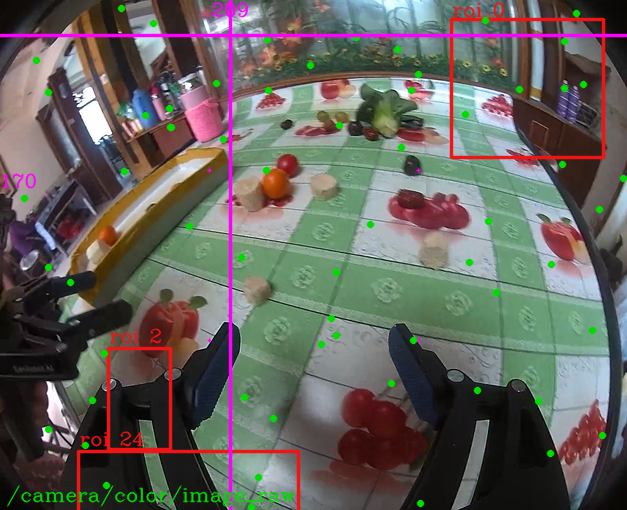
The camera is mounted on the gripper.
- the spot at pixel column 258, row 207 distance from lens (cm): 26.3
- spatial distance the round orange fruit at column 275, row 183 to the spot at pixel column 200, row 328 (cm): 16.5
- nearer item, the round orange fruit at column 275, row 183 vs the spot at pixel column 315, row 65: round orange fruit at column 275, row 183
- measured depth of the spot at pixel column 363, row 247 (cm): 20.5
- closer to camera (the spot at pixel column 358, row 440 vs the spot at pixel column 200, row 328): spot at pixel column 358, row 440
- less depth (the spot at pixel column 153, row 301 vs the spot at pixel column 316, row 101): spot at pixel column 153, row 301
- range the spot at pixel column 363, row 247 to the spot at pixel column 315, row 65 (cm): 129.0
